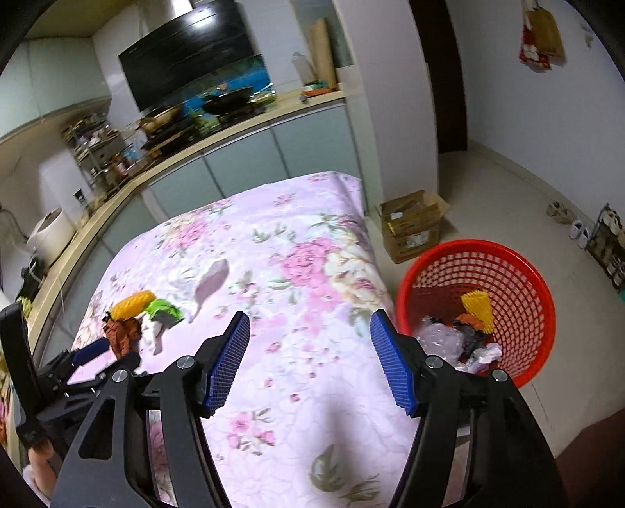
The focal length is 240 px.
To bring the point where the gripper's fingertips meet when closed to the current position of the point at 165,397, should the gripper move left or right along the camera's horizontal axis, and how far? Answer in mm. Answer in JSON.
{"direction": "left", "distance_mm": 46}

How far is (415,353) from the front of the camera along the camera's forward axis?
8.1 centimetres

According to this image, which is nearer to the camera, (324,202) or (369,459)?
(369,459)

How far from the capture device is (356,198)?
18.48 inches

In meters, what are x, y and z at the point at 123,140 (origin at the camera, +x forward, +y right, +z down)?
(1.203, -1.361, -0.845)

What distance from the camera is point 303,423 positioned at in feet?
0.546

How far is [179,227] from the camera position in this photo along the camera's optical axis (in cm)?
49.8

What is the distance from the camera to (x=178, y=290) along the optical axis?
1.000 feet

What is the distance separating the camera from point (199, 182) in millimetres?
1104

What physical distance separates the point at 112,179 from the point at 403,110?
1575 millimetres

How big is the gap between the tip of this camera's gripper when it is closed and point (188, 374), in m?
0.075

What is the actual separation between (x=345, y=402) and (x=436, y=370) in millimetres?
132

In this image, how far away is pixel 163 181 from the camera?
104.7 centimetres

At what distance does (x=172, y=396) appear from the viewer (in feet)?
0.185

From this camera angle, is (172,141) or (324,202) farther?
(172,141)

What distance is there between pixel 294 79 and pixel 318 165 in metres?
0.729

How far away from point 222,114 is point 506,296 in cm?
147.2

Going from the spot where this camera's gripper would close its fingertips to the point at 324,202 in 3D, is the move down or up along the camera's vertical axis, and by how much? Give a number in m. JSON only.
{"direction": "up", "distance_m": 0.129}

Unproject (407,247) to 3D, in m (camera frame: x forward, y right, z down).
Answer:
(1.067, 0.458, -0.041)

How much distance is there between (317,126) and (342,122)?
129mm

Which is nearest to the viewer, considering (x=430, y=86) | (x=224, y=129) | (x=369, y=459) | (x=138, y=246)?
(x=369, y=459)

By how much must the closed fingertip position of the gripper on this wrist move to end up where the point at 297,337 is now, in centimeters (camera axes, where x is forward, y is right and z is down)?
(10.5, -1.4, 4.5)

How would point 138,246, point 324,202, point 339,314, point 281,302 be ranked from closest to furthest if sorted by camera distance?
1. point 339,314
2. point 281,302
3. point 324,202
4. point 138,246

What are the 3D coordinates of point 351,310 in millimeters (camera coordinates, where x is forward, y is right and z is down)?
(237, 42, 54)

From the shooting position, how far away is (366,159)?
3.544ft

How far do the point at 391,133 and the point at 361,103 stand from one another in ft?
0.574

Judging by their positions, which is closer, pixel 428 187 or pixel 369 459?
pixel 369 459
